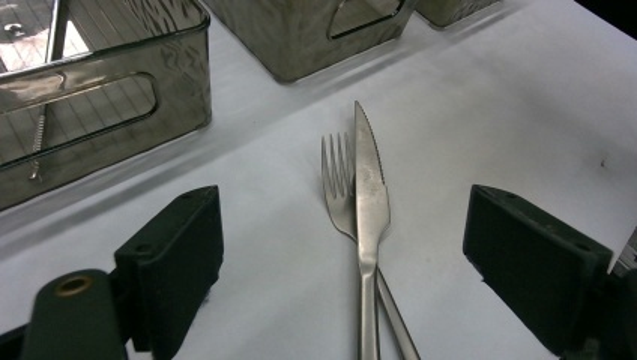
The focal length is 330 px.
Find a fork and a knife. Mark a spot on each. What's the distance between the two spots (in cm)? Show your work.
Fork: pixel (337, 173), depth ≈ 21.6 cm
Knife: pixel (373, 198), depth ≈ 20.4 cm
Difference in the image plane ≈ 2.7 cm
Depth difference = 21.6 - 20.4 = 1.2 cm
Straight-line distance = √(difference in the image plane² + depth difference²) = √(2.7² + 1.2²) = 3.0 cm
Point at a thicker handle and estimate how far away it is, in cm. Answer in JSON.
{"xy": [403, 338], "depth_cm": 17.3}
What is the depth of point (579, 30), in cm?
40.6
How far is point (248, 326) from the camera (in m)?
0.162
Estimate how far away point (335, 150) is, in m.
0.229
